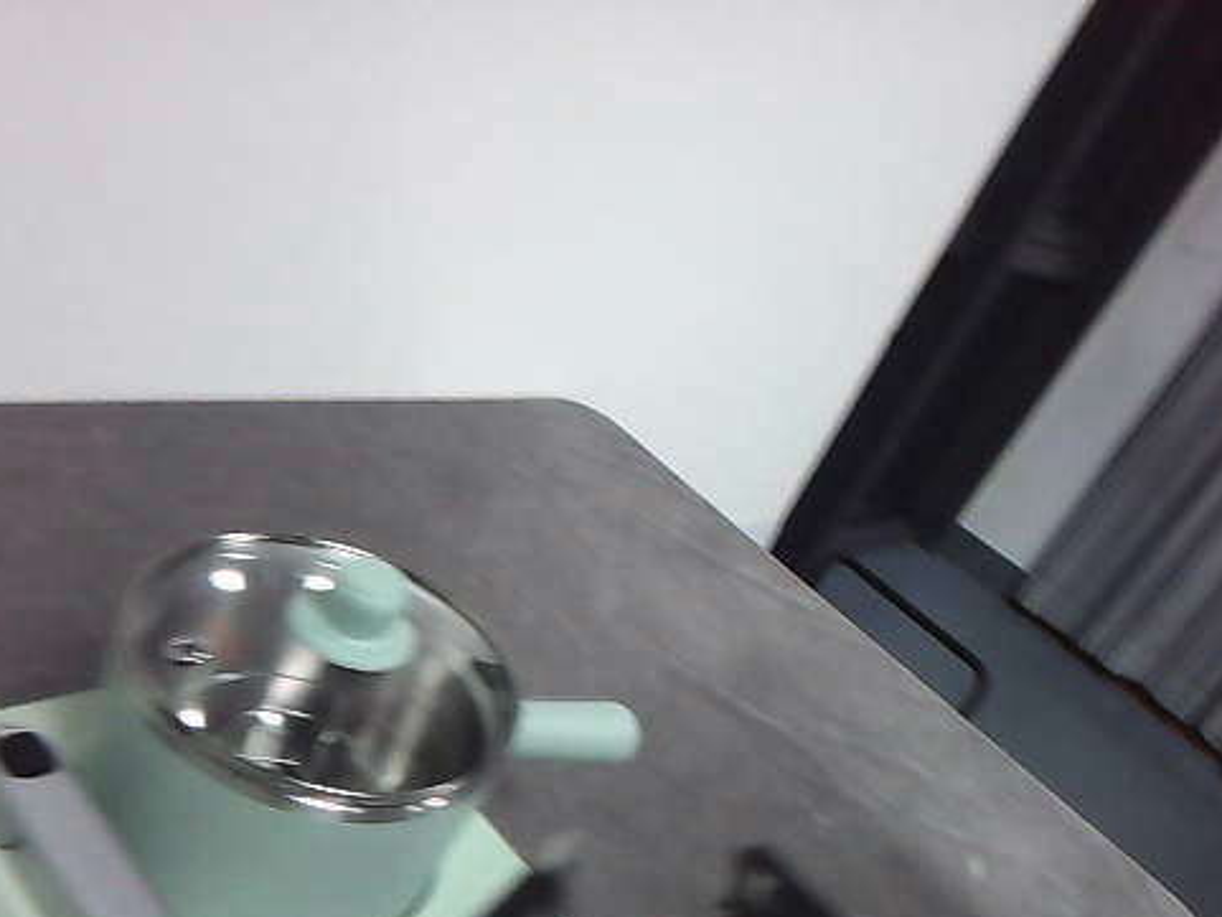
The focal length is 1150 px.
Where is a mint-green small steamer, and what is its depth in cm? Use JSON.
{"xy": [311, 722], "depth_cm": 44.2}
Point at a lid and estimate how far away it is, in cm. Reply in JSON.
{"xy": [293, 661], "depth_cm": 45.8}
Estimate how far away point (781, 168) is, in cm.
117.1
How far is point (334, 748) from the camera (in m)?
0.437
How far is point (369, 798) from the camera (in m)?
0.418
